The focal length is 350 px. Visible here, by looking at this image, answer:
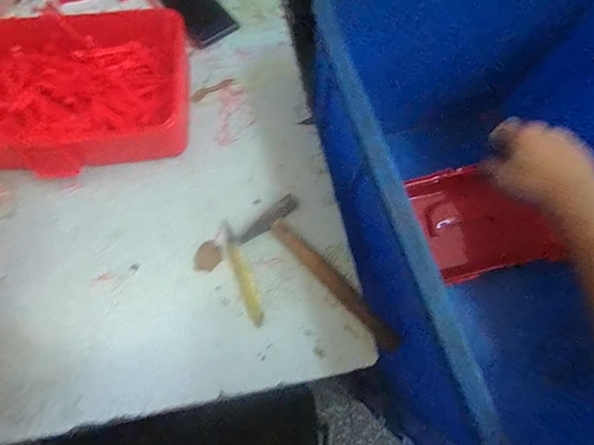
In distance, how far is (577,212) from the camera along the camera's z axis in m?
0.318

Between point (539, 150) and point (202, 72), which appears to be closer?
point (539, 150)

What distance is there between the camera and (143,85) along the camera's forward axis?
19.82 inches

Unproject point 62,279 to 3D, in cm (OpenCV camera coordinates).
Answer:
(-30.6, 7.4, 45.0)

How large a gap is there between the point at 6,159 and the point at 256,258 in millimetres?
386

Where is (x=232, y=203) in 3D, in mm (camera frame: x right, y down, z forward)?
(-89, -26, 477)

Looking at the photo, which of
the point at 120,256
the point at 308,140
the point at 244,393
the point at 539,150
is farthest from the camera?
the point at 308,140

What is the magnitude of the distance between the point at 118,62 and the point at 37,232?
263 millimetres

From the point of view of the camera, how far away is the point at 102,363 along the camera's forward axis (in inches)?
16.60

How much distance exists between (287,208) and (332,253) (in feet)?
0.273

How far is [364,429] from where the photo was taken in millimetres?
997

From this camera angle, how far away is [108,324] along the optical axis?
435mm

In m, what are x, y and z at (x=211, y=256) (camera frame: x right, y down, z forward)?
(-0.112, 0.043, 0.457)

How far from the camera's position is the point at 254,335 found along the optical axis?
1.415ft

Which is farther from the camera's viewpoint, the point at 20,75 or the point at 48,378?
the point at 20,75

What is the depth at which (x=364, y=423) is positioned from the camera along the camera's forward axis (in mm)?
1001

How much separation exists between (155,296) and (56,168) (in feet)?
0.771

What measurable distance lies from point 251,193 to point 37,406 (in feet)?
1.171

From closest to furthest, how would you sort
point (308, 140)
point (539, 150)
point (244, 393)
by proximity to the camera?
point (539, 150), point (244, 393), point (308, 140)

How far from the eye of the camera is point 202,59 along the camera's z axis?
0.549m

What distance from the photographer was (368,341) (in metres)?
0.423

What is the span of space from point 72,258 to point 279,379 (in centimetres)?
31.3
